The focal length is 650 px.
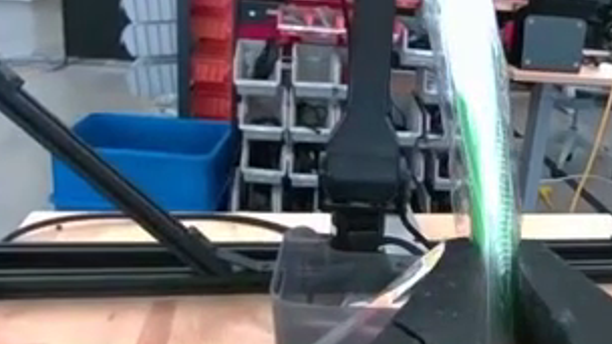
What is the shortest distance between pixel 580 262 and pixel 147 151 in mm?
1833

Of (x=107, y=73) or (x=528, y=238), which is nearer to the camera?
(x=528, y=238)

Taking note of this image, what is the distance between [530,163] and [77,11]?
3.256m

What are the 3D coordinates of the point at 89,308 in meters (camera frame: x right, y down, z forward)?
(-0.190, 0.123, 0.634)

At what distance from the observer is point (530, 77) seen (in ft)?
7.045

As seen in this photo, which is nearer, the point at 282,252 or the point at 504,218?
the point at 504,218

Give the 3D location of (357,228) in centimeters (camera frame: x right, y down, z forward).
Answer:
(5.3, 5.6, 64.6)

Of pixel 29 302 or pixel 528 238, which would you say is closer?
pixel 29 302

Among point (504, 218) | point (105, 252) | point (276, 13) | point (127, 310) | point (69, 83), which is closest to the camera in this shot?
point (504, 218)

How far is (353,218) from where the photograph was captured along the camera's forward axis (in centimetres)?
64.5

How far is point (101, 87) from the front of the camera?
4036 millimetres

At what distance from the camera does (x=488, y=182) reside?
0.318 feet

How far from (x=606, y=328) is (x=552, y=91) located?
2663mm

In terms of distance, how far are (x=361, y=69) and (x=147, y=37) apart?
224.0 cm

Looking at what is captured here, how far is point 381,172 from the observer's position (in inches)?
24.04

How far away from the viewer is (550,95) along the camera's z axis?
2535mm

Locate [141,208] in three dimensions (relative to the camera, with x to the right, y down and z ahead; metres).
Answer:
(-0.144, 0.032, 0.624)

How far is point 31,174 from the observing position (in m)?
2.939

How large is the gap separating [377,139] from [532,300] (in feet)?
1.752

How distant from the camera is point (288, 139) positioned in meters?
2.312

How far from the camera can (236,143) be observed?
2.466 meters

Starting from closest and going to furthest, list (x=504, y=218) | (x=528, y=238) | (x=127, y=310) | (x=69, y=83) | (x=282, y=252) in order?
(x=504, y=218) → (x=282, y=252) → (x=127, y=310) → (x=528, y=238) → (x=69, y=83)

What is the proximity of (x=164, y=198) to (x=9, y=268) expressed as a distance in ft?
5.392
